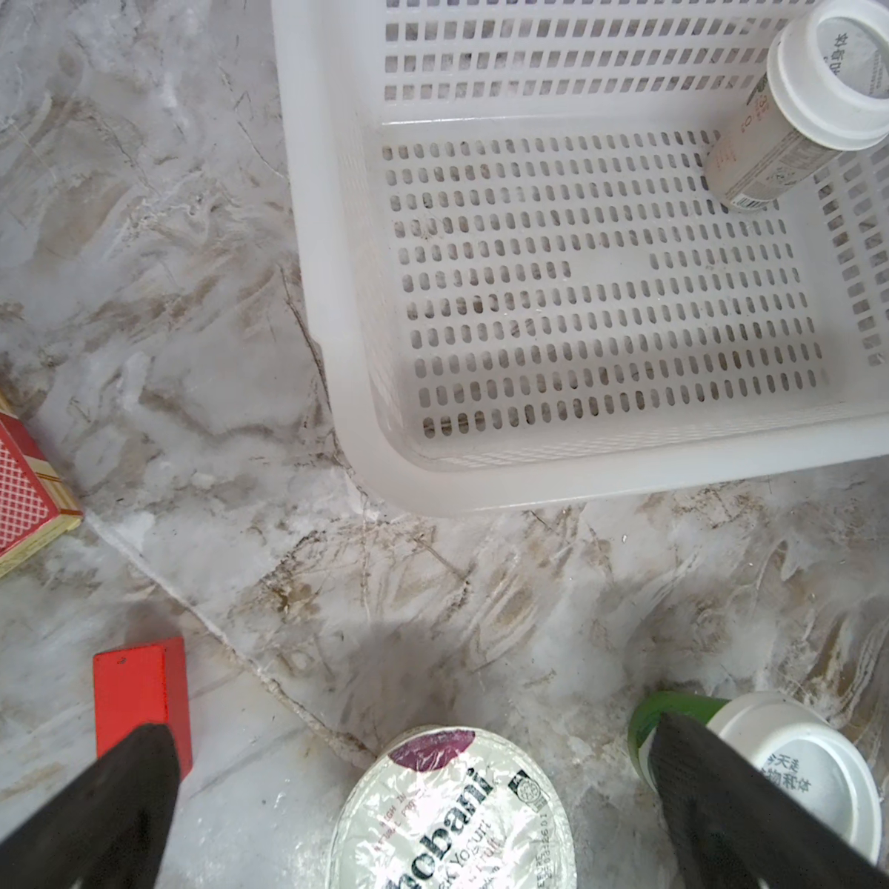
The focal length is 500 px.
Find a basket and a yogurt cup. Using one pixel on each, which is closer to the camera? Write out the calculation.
Basket: at (574, 335), depth ≈ 28.1 cm
Yogurt cup: at (450, 819), depth ≈ 18.7 cm
Depths: 18.7 < 28.1
Closer to the camera: yogurt cup
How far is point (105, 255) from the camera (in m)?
0.264
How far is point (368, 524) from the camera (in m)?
0.256
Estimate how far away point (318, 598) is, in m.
0.246
